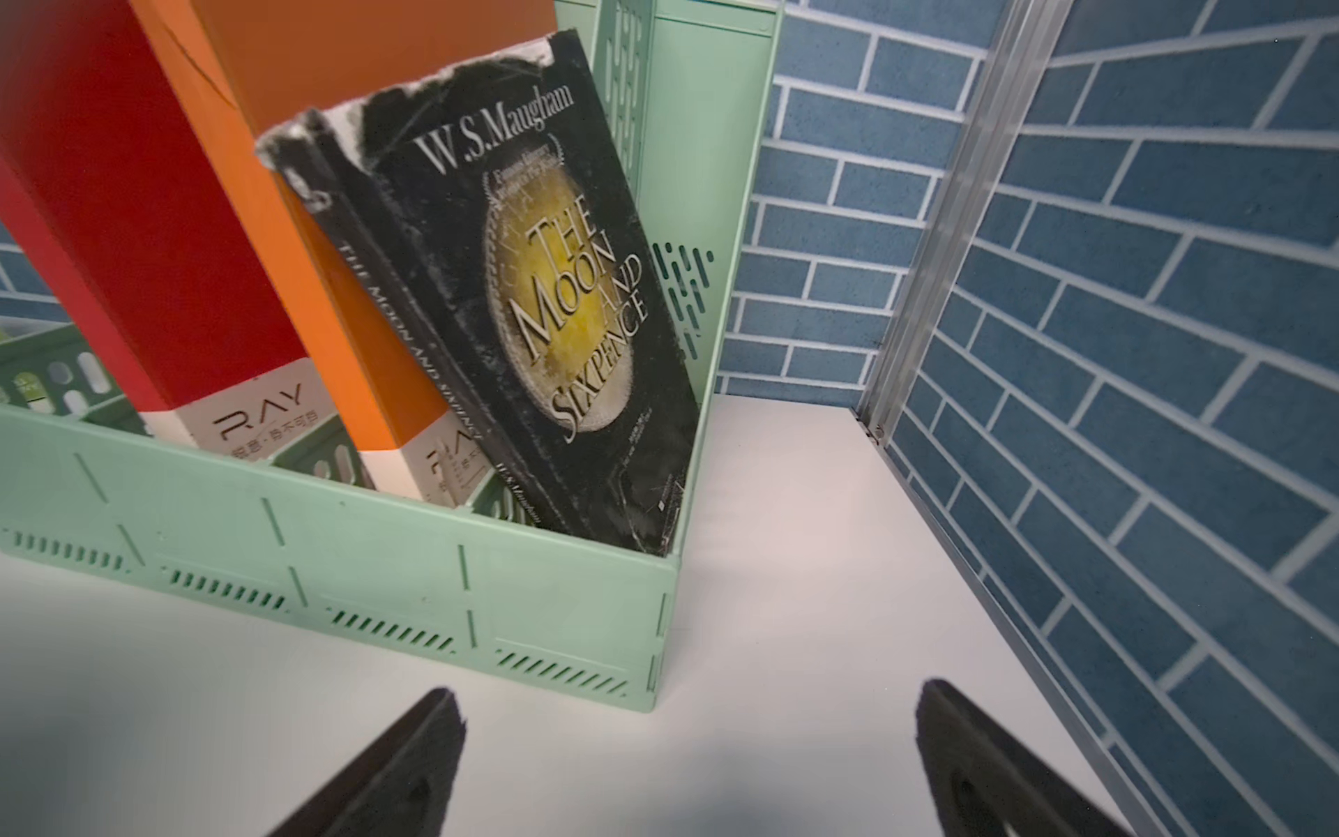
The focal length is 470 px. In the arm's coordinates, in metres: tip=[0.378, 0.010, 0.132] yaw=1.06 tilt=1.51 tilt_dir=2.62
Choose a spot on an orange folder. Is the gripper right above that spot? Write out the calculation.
Orange folder: pixel (258, 59)
Where the gripper would land: below the picture
Error right in the picture ≈ -0.132 m
Error up in the picture ≈ 0.105 m
Picture right, in the arm's axes = (cos(yaw), sin(yaw)) = (cos(1.06), sin(1.06)) = (0.489, 0.872)
Picture up, in the arm's axes = (-sin(yaw), cos(yaw)) = (-0.872, 0.489)
Move = error right · picture right + error up · picture up = -0.132 · (0.489, 0.872) + 0.105 · (-0.872, 0.489) = (-0.156, -0.064) m
Target = tip + move = (0.378, 0.010) + (-0.156, -0.064) = (0.222, -0.054) m
Distance to move = √((-0.156)² + (-0.064)²) = 0.169 m
Lined up (within 0.02 m)? 0.169 ≥ 0.02, so no
